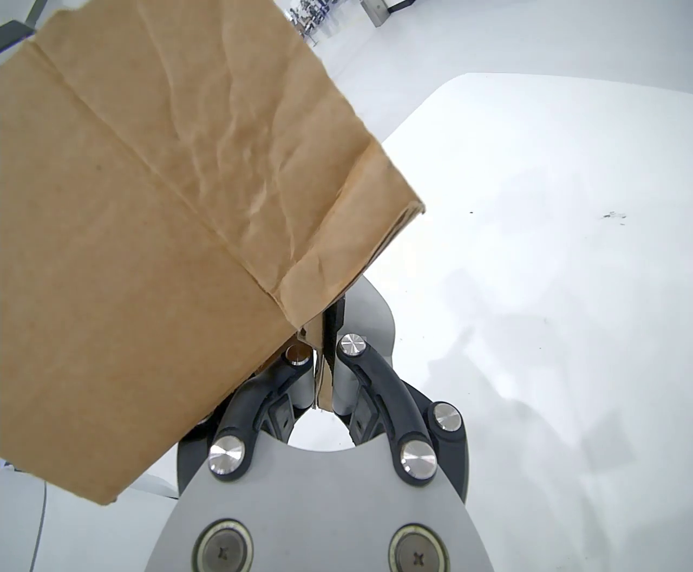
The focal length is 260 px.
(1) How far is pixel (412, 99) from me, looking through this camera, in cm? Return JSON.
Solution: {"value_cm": 182.5}
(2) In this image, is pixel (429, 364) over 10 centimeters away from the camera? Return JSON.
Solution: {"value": true}
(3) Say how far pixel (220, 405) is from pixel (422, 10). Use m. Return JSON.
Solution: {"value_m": 4.162}
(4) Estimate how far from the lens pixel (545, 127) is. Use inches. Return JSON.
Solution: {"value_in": 9.7}
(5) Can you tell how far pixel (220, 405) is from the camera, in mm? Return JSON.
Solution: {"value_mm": 79}
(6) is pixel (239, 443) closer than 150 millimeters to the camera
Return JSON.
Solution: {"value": true}
